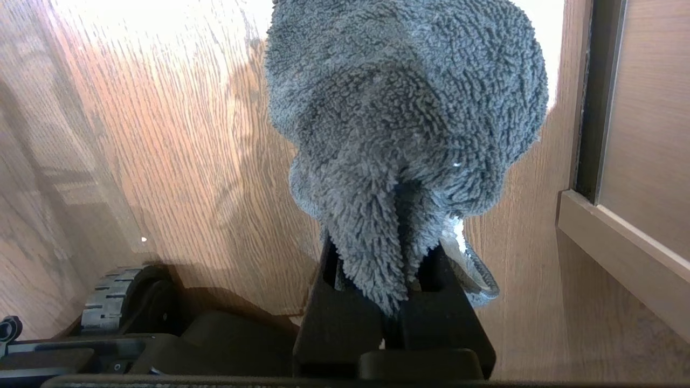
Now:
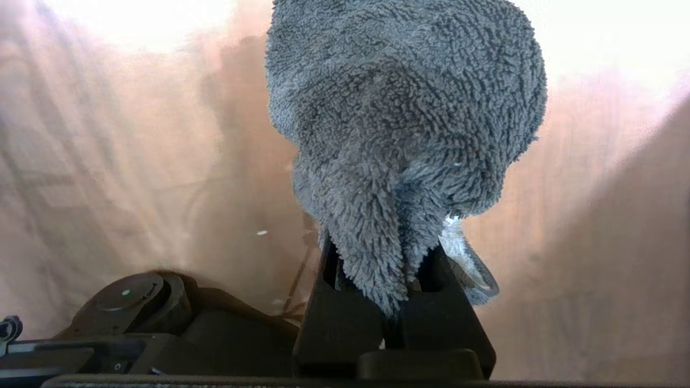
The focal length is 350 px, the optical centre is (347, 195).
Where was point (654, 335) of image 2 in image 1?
[540, 355]
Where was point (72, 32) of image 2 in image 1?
out of view
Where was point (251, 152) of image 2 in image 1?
[118, 159]
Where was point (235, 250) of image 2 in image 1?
[113, 254]
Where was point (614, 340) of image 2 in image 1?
[503, 359]
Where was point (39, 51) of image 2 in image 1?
out of view
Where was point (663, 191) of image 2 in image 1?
[535, 214]
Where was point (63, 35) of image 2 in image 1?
out of view
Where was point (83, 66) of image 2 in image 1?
out of view
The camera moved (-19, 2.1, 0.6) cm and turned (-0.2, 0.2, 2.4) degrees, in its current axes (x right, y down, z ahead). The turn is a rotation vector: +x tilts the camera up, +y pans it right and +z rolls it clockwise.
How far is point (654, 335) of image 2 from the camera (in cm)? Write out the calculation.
Same point in image 1: (540, 355)
Lens distortion: small
Corrected for the turn = (540, 355) rotated by (0.2, -0.2, -2.4) degrees = (545, 345)
Parallax in x = 545 - 654 = -109 px
Pixels from centre = 545 - 347 = 198 px
Depth = (focal length * move right - pixels from centre * move ahead) / parallax = (350 * (-19) - 198 * 0.6) / (-109) = (-6650 - 118.8) / (-109) = -6768.8 / (-109) = 62.1 cm
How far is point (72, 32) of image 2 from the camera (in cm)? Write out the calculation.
Same point in image 1: out of view, so can't triangulate
Depth by eye ~ 40.6 cm
